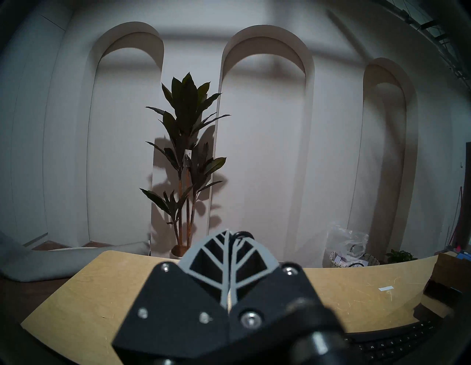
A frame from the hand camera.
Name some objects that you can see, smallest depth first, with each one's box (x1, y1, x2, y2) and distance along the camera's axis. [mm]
wicker basket: [330, 252, 380, 268]; 1230 mm
clear plastic bag: [326, 224, 369, 262]; 1284 mm
potted plant: [141, 73, 229, 258]; 1333 mm
potted plant: [386, 249, 417, 264]; 1489 mm

